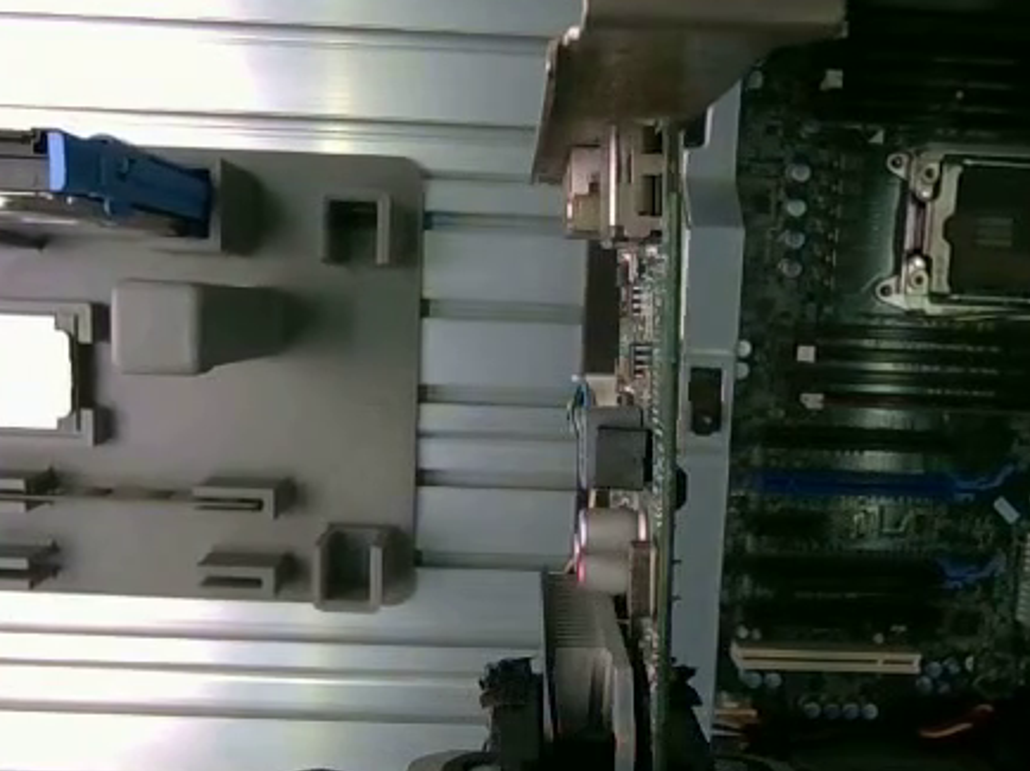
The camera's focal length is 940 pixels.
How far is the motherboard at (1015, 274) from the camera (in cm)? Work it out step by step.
Physical span ≈ 30.4 cm
Edge pixels: (1000, 696), (1025, 30)
Apparent span = √((1025 − 1000)² + (696 − 30)²) = 666 px
Distance from the camera = focal length × physical span / apparent span = 940 × 30.4 / 666 = 42.9 cm
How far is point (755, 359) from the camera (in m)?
0.42
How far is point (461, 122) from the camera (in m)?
0.42
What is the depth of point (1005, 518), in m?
0.43
